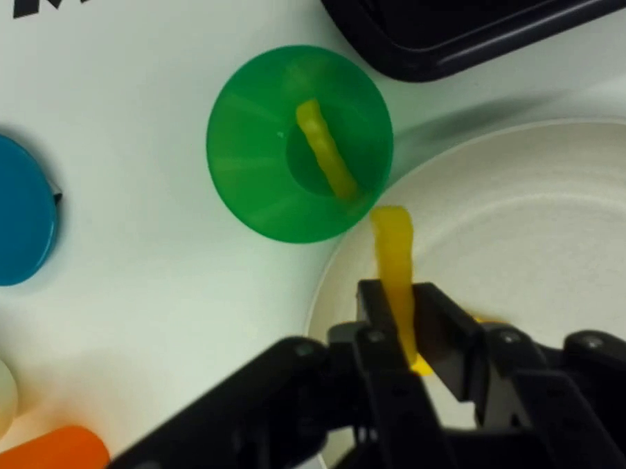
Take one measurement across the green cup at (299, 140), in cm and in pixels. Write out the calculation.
Actual span ≈ 7.8 cm
Endpoints: (299, 45), (299, 243)
Span in the image = 243 - 45 = 198 px
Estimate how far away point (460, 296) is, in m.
0.271
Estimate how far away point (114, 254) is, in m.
0.321
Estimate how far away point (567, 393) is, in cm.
9.7
